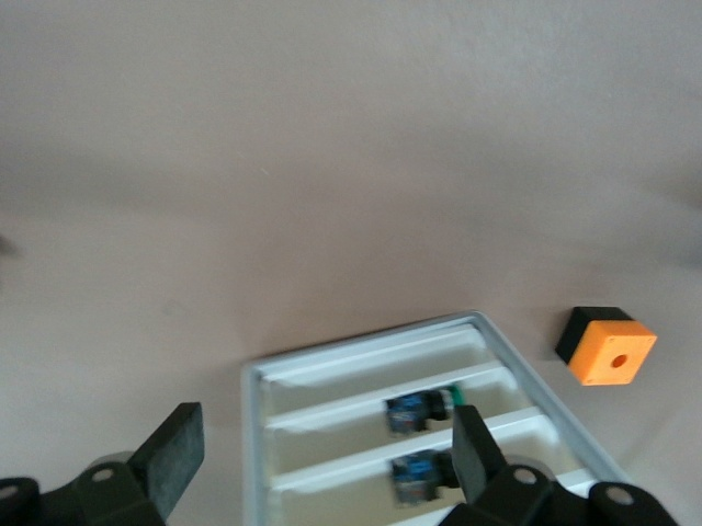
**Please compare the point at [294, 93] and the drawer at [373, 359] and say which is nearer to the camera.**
The point at [294, 93]

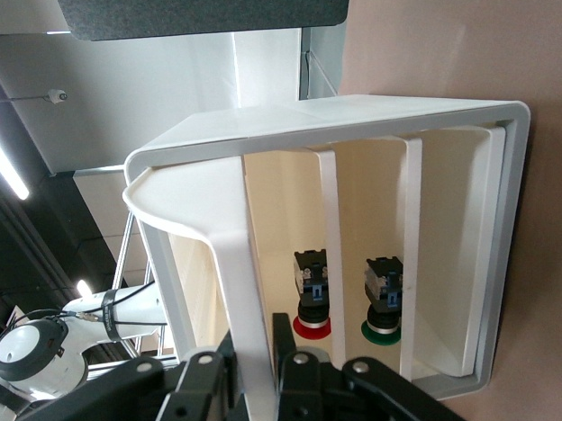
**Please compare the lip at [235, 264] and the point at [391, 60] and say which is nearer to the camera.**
The lip at [235, 264]

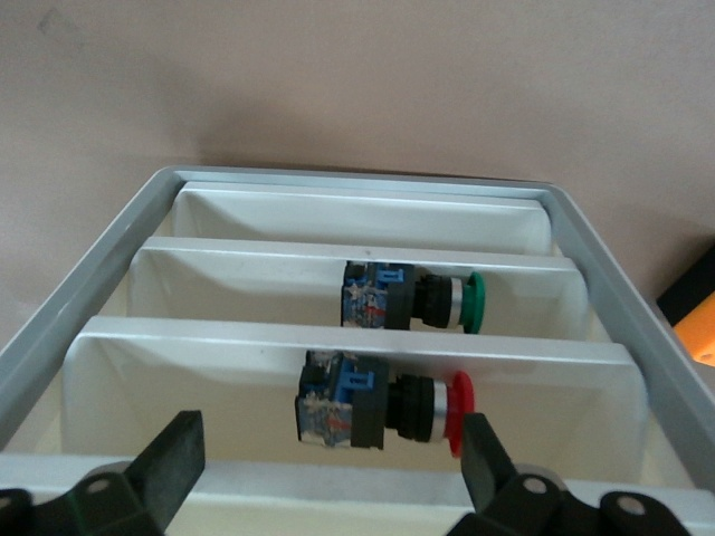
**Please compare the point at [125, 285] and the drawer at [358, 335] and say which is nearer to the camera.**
The drawer at [358, 335]

